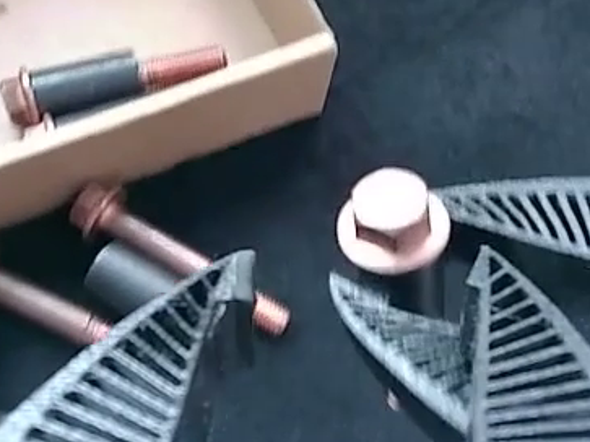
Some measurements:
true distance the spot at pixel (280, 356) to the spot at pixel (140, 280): 1.9 inches
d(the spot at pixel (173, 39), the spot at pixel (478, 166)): 4.5 inches
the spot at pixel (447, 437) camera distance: 4.5 inches
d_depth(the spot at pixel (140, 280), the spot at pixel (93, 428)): 5.2 inches
